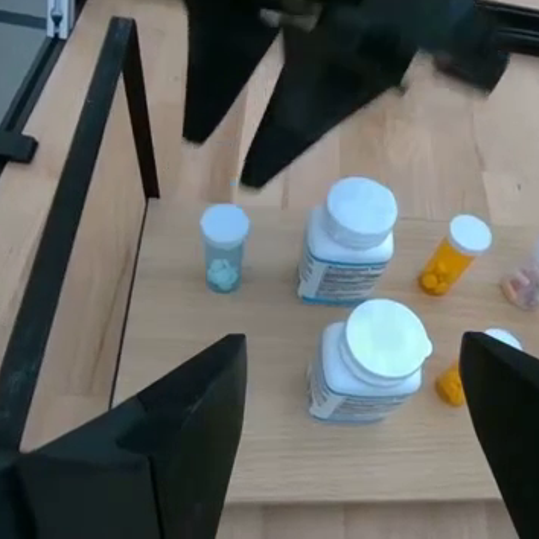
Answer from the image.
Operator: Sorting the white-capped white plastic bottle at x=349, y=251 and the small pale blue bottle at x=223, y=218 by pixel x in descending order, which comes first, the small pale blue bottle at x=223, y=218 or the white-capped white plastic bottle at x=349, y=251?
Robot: The white-capped white plastic bottle
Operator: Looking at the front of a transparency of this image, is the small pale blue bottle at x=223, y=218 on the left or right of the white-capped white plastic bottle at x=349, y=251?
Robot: Left
